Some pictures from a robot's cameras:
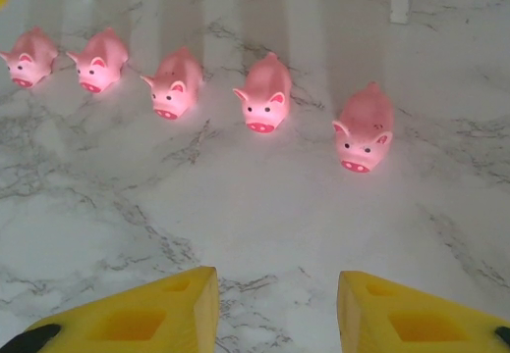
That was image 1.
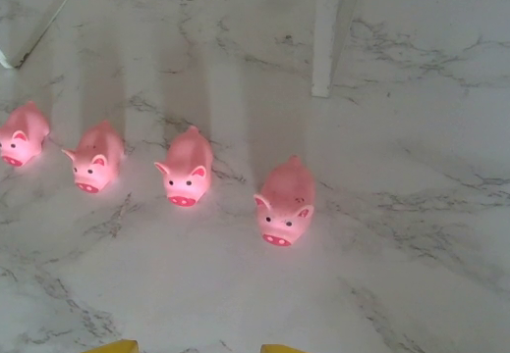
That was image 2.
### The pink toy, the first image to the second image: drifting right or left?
left

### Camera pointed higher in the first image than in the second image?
no

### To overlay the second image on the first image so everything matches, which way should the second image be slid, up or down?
up

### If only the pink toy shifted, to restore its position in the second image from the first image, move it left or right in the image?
left

